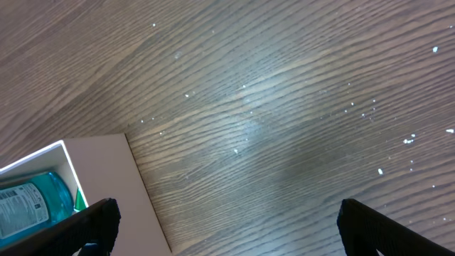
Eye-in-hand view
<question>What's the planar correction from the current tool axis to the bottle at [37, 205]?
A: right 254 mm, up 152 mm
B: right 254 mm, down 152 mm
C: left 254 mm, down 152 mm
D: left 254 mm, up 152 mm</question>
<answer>C: left 254 mm, down 152 mm</answer>
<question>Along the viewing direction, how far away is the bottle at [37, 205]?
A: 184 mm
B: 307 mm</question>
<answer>B: 307 mm</answer>
